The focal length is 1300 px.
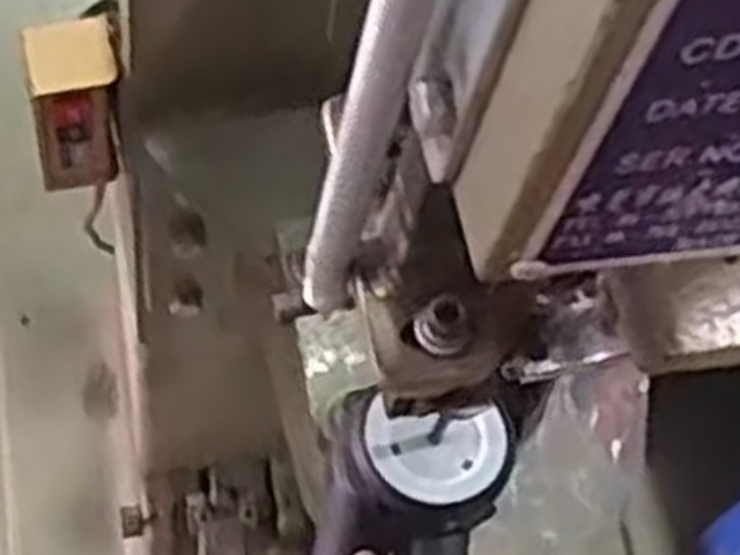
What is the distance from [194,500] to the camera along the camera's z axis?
4.005 feet

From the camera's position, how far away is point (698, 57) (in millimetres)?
191

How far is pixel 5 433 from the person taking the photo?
1353 mm

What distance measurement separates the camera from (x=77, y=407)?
54.51 inches

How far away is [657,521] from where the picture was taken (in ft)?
4.862

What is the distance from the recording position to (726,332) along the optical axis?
316 mm

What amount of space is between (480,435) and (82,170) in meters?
0.401

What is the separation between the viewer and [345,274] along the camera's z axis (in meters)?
0.315

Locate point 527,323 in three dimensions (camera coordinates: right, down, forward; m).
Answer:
(0.042, 0.013, 0.363)

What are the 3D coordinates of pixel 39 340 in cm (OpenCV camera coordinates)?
(-37.1, 7.1, 142.6)

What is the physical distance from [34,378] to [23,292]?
209mm

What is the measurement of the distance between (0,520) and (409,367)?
1.140 meters

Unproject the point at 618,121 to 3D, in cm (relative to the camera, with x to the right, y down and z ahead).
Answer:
(3.7, -2.3, 20.3)

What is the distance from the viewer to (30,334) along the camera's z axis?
1430 mm

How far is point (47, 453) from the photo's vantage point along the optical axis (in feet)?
4.409
